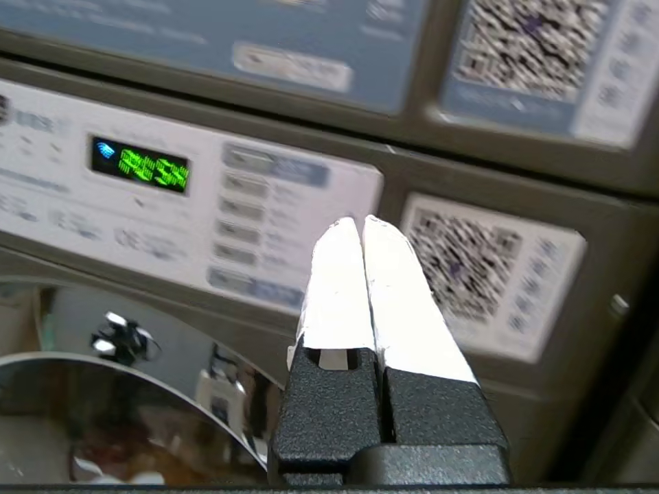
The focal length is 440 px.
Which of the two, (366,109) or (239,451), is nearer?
(366,109)

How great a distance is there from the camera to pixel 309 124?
0.26 meters

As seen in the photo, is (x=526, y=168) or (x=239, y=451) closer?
(x=526, y=168)

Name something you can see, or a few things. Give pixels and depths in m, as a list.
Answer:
- QR sticker (487, 270): 0.269 m

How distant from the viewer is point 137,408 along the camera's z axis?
357 millimetres

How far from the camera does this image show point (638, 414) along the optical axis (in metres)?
0.29

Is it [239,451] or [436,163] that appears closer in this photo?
[436,163]

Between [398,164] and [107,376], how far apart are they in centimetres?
28.0

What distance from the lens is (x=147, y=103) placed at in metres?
0.27

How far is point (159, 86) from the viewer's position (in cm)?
26.6

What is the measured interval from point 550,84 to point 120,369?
1.148 ft

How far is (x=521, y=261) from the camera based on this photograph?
0.865ft

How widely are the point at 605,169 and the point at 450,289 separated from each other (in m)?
0.11

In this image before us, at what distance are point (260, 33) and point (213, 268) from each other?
14.6cm

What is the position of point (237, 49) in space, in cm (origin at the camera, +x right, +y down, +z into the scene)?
(-5.2, -11.1, 25.0)

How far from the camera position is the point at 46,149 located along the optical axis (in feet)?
0.96

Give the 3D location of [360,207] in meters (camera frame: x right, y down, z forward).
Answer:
(0.018, -0.023, 0.265)

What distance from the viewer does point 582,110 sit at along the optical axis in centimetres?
23.3
